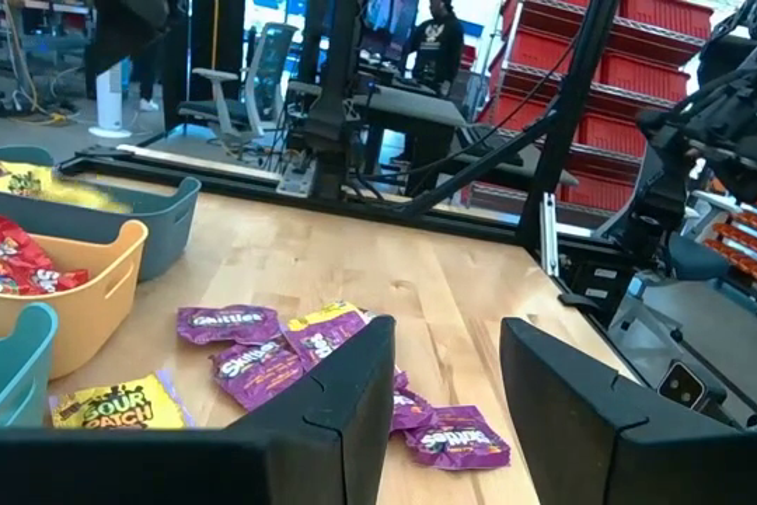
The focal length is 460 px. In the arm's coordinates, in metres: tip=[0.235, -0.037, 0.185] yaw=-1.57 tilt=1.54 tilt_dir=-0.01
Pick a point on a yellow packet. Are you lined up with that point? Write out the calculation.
Yellow packet: at (117, 407)
Where the gripper would land, going straight down: below the image
Offset right in the image ≈ -0.171 m
Offset up in the image ≈ 0.141 m
Image right, in the arm's axes = (cos(yaw), sin(yaw)) = (cos(-1.57), sin(-1.57)) = (0.001, -1.000)
Image up, in the arm's axes = (-sin(yaw), cos(yaw)) = (1.000, 0.001)
Move = offset right × image right + offset up × image up = -0.171 × (0.001, -1.000) + 0.141 × (1.000, 0.001) = (0.141, 0.171) m
Target = tip + move = (0.235, -0.037) + (0.141, 0.171) = (0.376, 0.134) m
Length of the move = √(0.141² + 0.171²) = 0.222 m
Lined up (within 0.02 m)? 0.222 ≥ 0.02, so no
